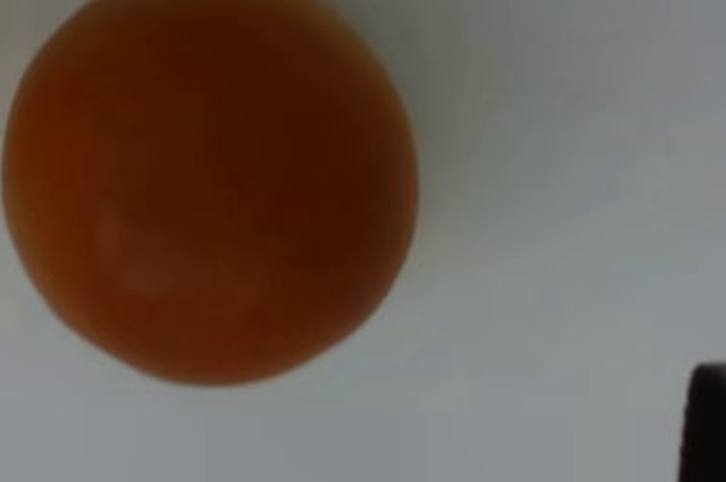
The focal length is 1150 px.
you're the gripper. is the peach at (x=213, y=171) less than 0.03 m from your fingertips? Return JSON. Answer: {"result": false}
